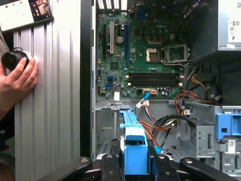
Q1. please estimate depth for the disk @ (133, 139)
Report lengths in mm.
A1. Approximately 141 mm

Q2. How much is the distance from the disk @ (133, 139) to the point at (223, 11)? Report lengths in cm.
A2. Approximately 30.4 cm

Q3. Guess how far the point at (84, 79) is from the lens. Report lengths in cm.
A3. Approximately 26.9 cm

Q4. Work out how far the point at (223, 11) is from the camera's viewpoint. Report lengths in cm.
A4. Approximately 28.0 cm

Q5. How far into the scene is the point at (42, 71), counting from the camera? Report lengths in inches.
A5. Approximately 17.5 in

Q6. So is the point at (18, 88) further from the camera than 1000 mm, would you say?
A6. No

